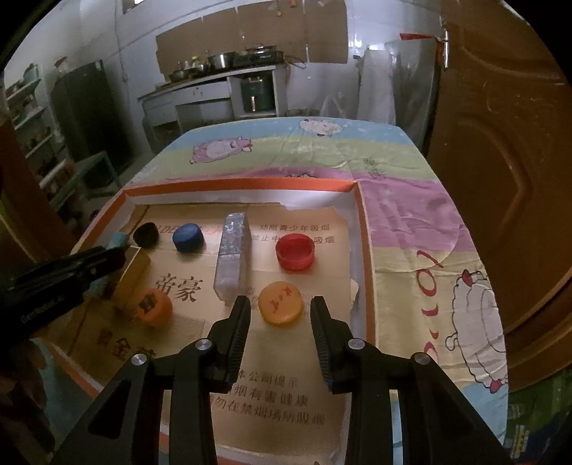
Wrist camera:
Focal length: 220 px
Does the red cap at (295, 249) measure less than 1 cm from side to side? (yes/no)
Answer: No
